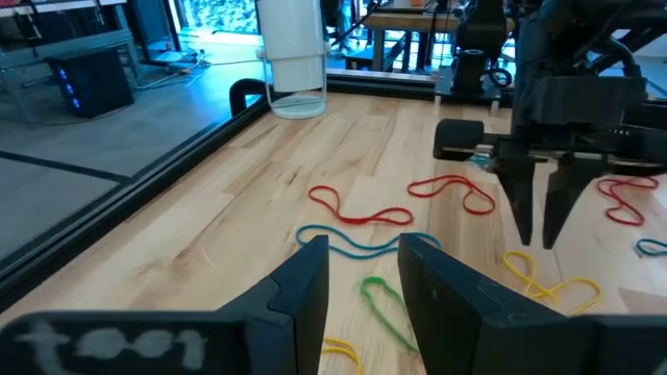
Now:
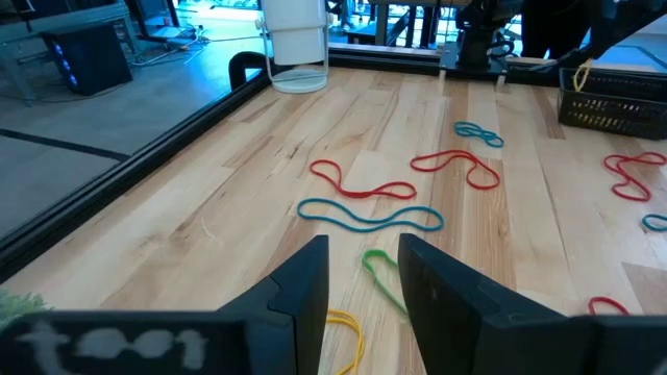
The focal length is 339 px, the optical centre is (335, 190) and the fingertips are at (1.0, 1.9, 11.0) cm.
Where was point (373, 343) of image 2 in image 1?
[372, 372]
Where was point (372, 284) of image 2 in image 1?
[370, 312]
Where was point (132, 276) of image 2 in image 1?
[132, 304]
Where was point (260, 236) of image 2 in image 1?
[259, 264]
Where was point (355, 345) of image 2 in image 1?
[355, 374]
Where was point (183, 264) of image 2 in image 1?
[183, 292]
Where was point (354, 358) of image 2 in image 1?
out of view
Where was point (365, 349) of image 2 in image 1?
out of view
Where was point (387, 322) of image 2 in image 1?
[385, 351]
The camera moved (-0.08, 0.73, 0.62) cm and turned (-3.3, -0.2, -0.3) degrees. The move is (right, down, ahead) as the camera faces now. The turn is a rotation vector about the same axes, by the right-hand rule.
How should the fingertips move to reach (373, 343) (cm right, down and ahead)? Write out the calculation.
Match in image 1: (372, 372)
Lens distortion: small
Without the rotation = (372, 372) rotated by (3.3, 0.2, 0.3) degrees = (371, 348)
Shift in y = 348 - 343 = 5 px, too small to triangulate
Depth by eye ≈ 23.3 cm
Right of the camera = (x - centre x) × depth / focal length = (373 - 335) × 23.3 / 339 = 2.6 cm
Down from the camera = (y - centre y) × depth / focal length = (343 - 190) × 23.3 / 339 = 10.5 cm
Offset = (right, down, depth) - fingertips = (2.6, 10.5, 23.3) - (1.0, 1.9, 11.0) = (1.6, 8.6, 12.3) cm
Between the fingers? no
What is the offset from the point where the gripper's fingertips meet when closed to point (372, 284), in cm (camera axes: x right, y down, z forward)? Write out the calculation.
Match in image 1: (370, 312)
Lens distortion: small
Without the rotation = (370, 312) rotated by (3.3, 0.2, 0.3) degrees = (370, 291)
Shift in y = 291 - 284 = 7 px, too small to triangulate
Depth by eye ≈ 27.3 cm
Right of the camera = (x - centre x) × depth / focal length = (372 - 335) × 27.3 / 339 = 3.0 cm
Down from the camera = (y - centre y) × depth / focal length = (284 - 190) × 27.3 / 339 = 7.6 cm
Offset = (right, down, depth) - fingertips = (3.0, 7.6, 27.3) - (1.0, 1.9, 11.0) = (2.0, 5.7, 16.3) cm
Between the fingers? no
